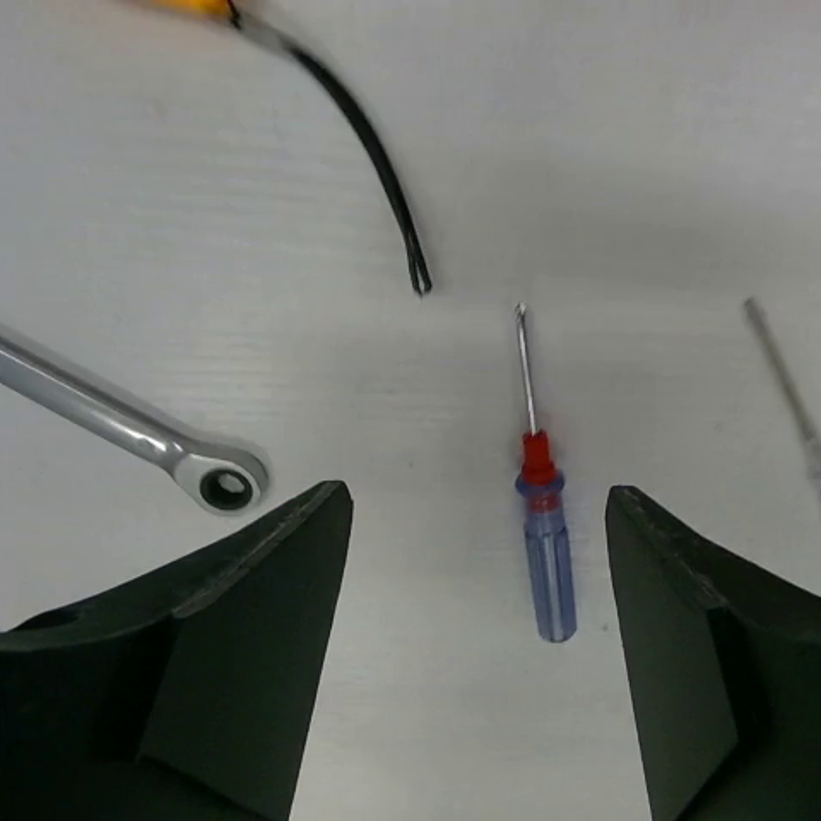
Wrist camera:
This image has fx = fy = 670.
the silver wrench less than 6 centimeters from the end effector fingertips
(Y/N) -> N
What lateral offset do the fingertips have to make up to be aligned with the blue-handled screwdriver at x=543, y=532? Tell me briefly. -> 2.0 centimeters to the right or so.
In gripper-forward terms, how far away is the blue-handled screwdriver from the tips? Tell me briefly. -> About 3.7 centimeters.
